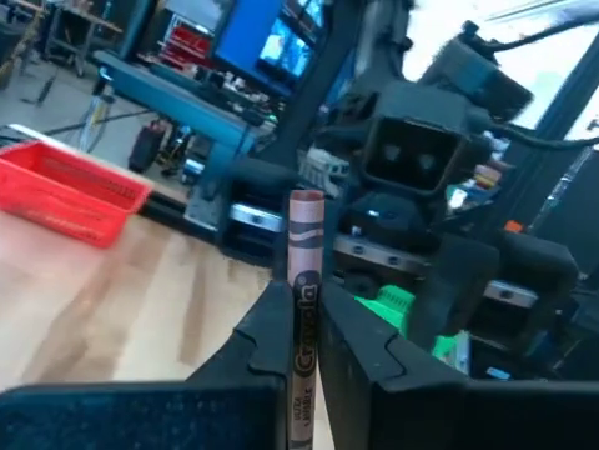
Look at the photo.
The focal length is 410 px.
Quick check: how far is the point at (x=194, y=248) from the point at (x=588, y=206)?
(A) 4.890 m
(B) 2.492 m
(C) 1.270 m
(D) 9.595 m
B
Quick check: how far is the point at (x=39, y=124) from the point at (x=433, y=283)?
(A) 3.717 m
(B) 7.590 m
A
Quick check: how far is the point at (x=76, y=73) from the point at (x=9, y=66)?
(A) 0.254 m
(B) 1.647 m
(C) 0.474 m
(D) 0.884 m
B
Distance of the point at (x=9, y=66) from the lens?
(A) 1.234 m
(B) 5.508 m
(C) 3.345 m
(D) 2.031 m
C
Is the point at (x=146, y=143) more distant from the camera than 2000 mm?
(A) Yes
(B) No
A
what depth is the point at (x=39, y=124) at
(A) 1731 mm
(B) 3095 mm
B
